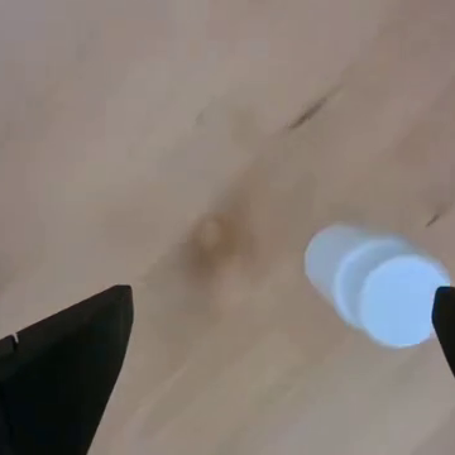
- Does the hand's line of travel pass the white bottle seen at (372, 273) at a distance of 0.027 metres or less? (Y/N)
- N.
- How far forward until the jaws are level with the white bottle seen at (372, 273)?
- 0.043 metres.
